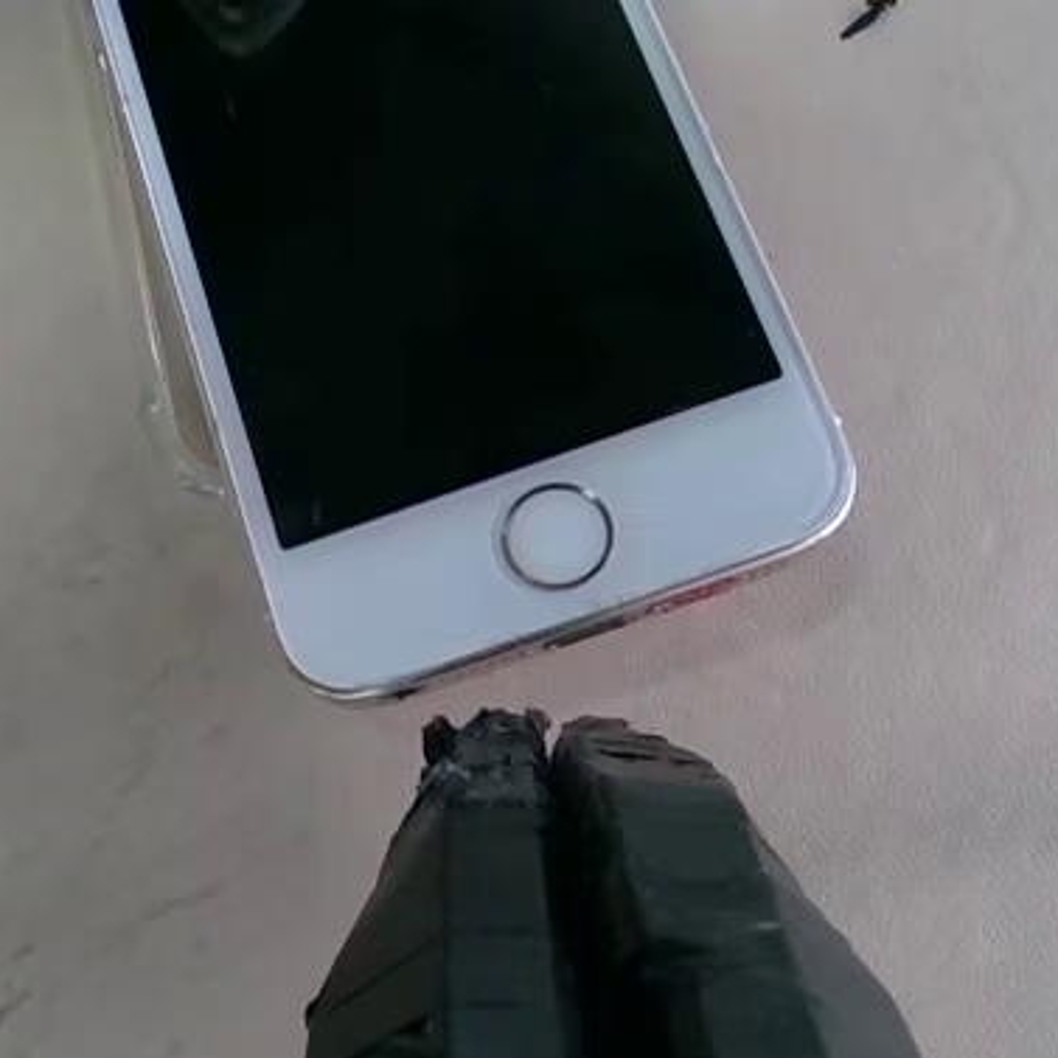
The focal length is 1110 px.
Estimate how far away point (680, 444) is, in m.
0.110
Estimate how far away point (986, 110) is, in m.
0.128
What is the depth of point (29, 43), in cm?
13.6
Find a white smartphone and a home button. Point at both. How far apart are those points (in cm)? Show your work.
White smartphone: at (509, 385), depth ≈ 11.2 cm
Home button: at (559, 526), depth ≈ 11.0 cm
Difference across the image ≈ 1.5 cm
Depth difference = 11.2 - 11.0 = 0.2 cm
Distance = sqrt(difference across the image^2 + depth difference^2) = sqrt(1.5^2 + 0.2^2) = 1.5 cm
